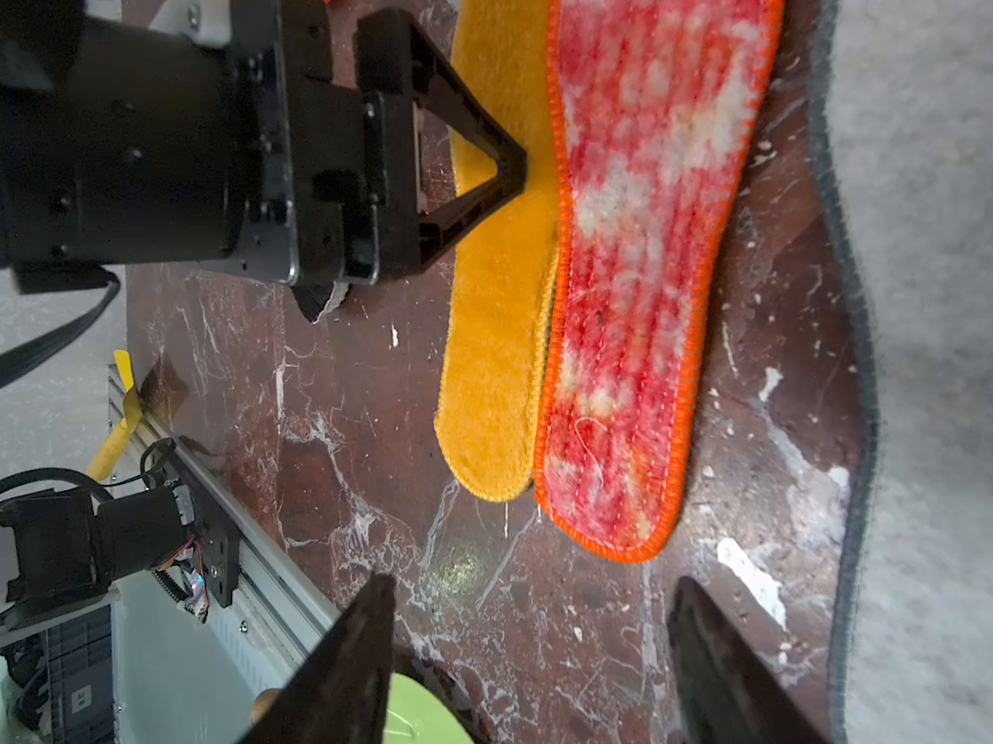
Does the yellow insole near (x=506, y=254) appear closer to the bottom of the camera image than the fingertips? no
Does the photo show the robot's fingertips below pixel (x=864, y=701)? no
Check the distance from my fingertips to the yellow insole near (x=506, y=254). 130 millimetres
